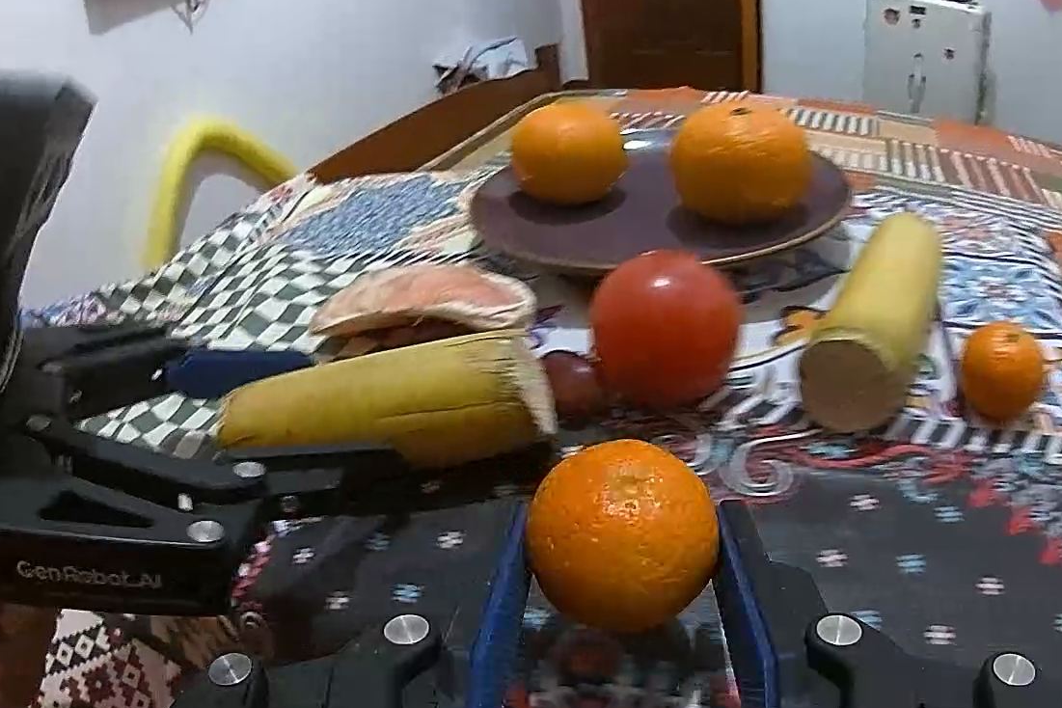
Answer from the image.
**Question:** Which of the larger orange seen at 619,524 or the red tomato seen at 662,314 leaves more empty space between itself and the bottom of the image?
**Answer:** The red tomato

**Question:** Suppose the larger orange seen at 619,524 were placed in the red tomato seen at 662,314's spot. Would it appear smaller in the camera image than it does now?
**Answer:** Yes

